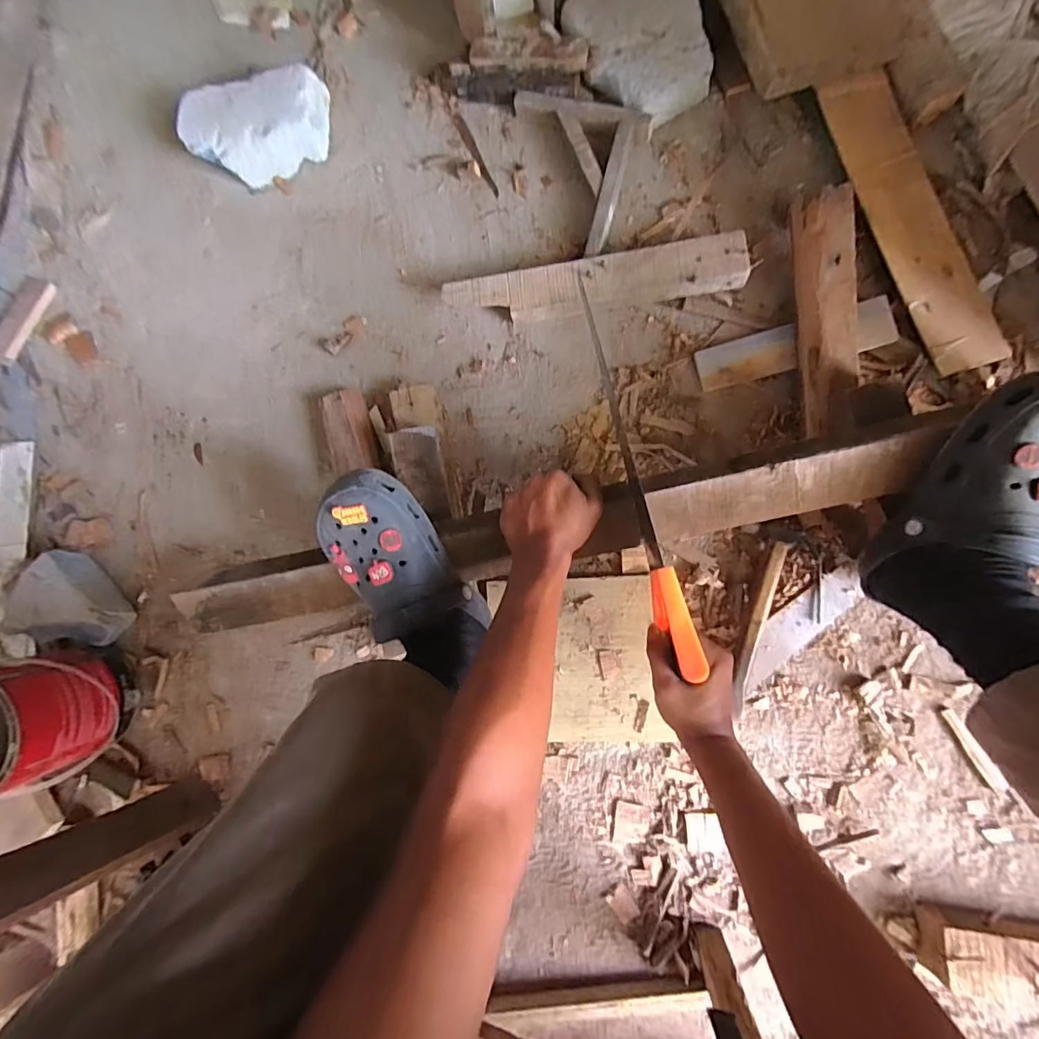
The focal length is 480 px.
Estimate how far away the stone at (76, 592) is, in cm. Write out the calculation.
Opposite edges: (2, 613), (136, 612)
Physical span ≈ 18.6 cm
Span in pixels = √((136 - 2)² + (613 - 612)²) = 134 px
Depth = focal length × physical span / span in pixels = 480 × 18.6 / 134 = 66.6 cm
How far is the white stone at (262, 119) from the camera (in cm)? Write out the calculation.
Opposite edges: (175, 126), (330, 126)
Physical span ≈ 23.3 cm
Span in pixels = 330 - 175 = 155 px
Depth = focal length × physical span / span in pixels = 480 × 23.3 / 155 = 72.2 cm
